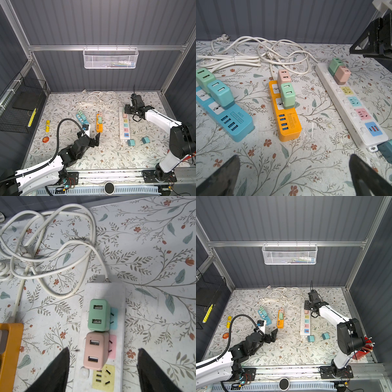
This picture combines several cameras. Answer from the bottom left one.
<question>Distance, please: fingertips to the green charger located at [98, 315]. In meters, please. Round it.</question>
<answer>around 0.06 meters</answer>
